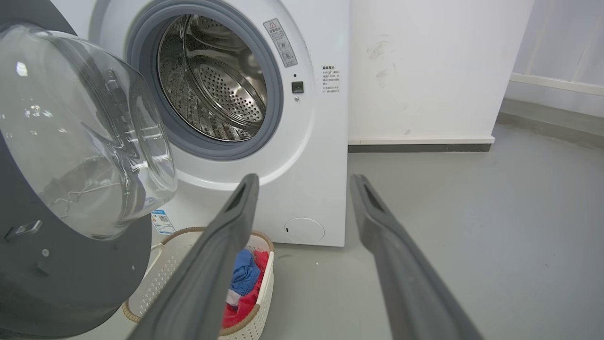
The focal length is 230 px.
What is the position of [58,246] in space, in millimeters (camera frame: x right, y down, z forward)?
(-222, 72, 205)

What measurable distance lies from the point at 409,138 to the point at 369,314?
78.9cm

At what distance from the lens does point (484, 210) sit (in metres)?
0.78

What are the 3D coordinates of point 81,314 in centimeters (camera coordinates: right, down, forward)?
(-21.3, 14.3, 21.6)

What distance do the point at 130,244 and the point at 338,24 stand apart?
0.44 m

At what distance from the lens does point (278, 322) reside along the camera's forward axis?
546 millimetres

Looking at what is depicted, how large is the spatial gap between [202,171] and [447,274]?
2.281ft

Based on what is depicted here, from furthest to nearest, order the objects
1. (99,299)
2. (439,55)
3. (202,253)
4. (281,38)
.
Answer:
(439,55) > (281,38) > (99,299) > (202,253)

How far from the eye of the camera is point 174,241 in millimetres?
602

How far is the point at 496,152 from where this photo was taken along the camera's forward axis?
1046 millimetres

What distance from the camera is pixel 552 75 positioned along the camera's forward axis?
1.23 m

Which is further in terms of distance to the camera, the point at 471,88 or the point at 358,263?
the point at 471,88

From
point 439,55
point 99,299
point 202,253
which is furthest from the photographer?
point 439,55

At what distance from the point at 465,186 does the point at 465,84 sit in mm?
411

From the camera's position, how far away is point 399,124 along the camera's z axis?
1.04 m

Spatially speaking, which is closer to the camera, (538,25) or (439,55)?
(439,55)

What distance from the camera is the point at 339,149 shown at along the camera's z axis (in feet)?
1.61

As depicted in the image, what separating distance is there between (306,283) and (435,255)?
0.37 meters

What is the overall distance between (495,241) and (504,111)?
39.72 inches

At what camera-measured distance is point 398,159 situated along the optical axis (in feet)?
3.53

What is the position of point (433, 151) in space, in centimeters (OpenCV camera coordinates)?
(62.7, -7.9, 108.4)

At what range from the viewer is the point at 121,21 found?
0.43m

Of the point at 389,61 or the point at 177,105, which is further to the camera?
the point at 389,61
